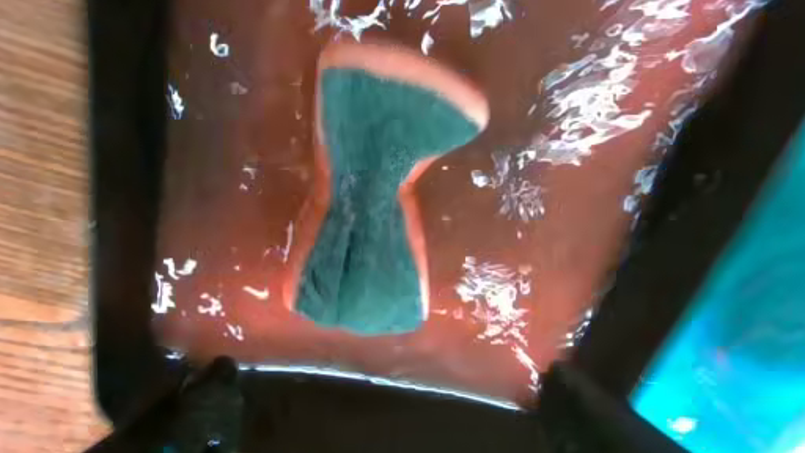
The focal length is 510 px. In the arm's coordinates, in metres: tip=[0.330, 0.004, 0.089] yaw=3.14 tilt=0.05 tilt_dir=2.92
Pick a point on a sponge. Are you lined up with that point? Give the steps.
Sponge: pixel (401, 112)
Spot straight below the gripper: (379, 212)
Offset right in the image ≈ 0.006 m
Offset up in the image ≈ 0.032 m
Image right, in the arm's axes = (cos(yaw), sin(yaw)) = (cos(3.14), sin(3.14)) = (-1.000, 0.002)
Image up, in the arm's axes = (-sin(yaw), cos(yaw)) = (-0.002, -1.000)
Move = offset right × image right + offset up × image up = 0.006 × (-1.000, 0.002) + 0.032 × (-0.002, -1.000) = (-0.006, -0.032) m
New position = tip + move = (0.330, 0.004) + (-0.006, -0.032) = (0.324, -0.028) m
Distance to move = √((-0.006)² + (-0.032)²) = 0.033 m
Lined up (within 0.02 m)? 0.033 ≥ 0.02, so no
